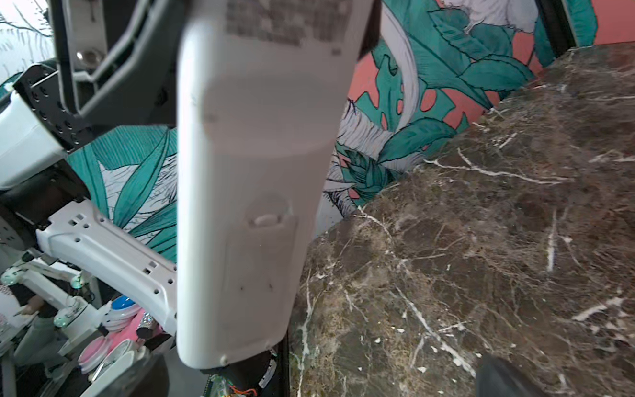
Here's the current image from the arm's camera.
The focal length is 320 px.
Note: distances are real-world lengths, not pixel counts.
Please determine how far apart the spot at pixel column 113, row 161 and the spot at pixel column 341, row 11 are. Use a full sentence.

The direct distance between the spot at pixel column 113, row 161 and the spot at pixel column 341, row 11 works out to 71.0 centimetres.

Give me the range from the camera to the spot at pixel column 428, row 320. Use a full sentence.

The camera is separated from the spot at pixel column 428, row 320 by 36.9 centimetres.

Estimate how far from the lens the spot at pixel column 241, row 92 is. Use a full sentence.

The distance from the camera to the spot at pixel column 241, row 92 is 8.1 centimetres.

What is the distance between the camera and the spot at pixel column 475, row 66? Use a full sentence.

Along the camera's viewing axis, the spot at pixel column 475, row 66 is 67.8 centimetres out.

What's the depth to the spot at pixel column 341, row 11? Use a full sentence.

The distance between the camera and the spot at pixel column 341, row 11 comes out to 8.1 centimetres.

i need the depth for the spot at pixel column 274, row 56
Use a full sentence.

The distance between the camera and the spot at pixel column 274, row 56 comes out to 8.0 centimetres.

